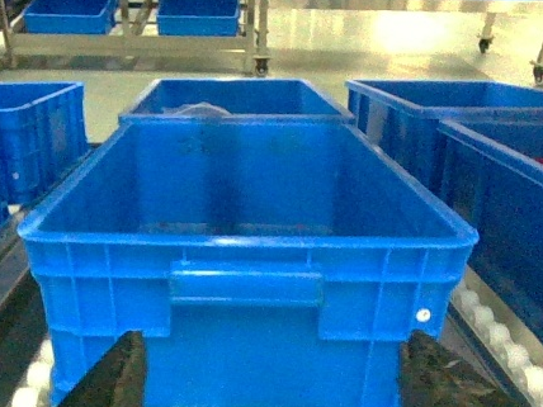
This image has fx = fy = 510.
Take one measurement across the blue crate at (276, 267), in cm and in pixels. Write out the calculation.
Actual span ~ 29.6 cm
Edges: (28, 254), (461, 277)
Span in pixels = sqrt((461 - 28)**2 + (277 - 254)**2) = 434 px
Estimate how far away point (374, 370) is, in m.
0.38
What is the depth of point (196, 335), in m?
0.37
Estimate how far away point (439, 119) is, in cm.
72.8
